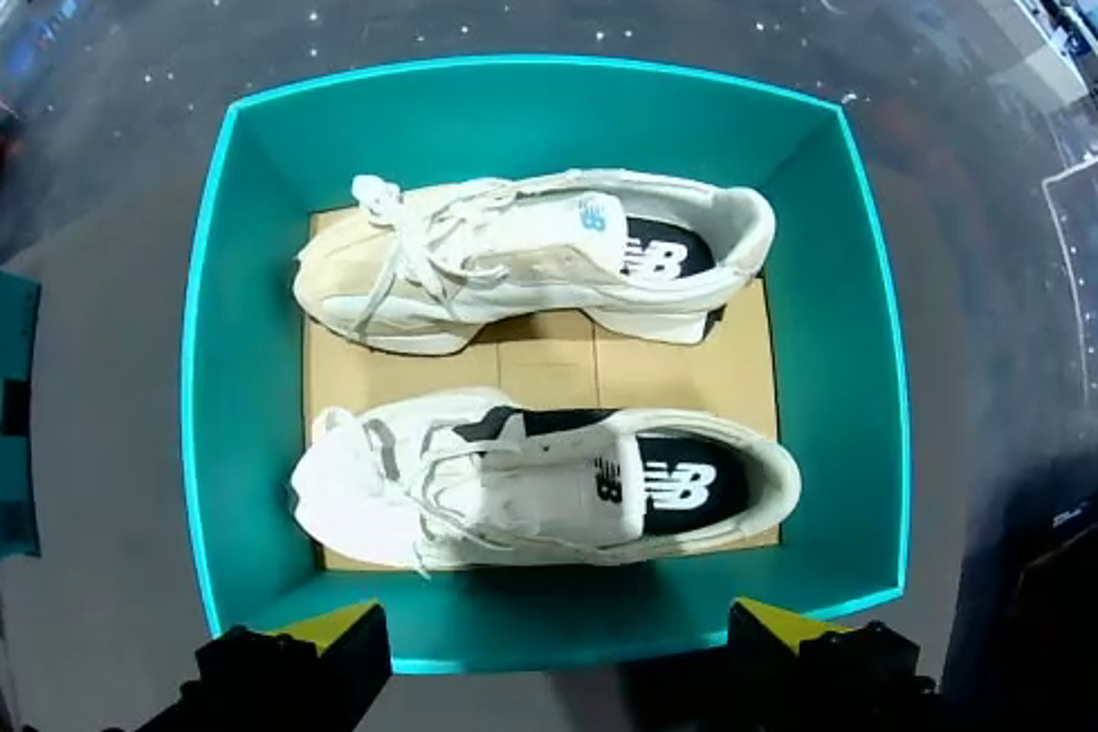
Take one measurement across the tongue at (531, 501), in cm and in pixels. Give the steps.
True size ≈ 9.3 cm
Opposite edges: (453, 511), (641, 489)
Size in the image = √((641 − 453)² + (511 − 489)²) = 189 px
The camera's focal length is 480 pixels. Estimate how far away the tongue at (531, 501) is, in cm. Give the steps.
Depth = focal length × true size ÷ size in the image = 480 × 9.3 ÷ 189 = 23.6 cm
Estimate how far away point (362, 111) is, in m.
0.21
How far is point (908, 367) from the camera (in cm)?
36.7
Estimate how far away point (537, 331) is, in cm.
32.5
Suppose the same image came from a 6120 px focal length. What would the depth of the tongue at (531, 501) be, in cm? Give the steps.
Depth = focal length × true size ÷ size in the image = 6120 × 9.3 ÷ 189 = 301.1 cm
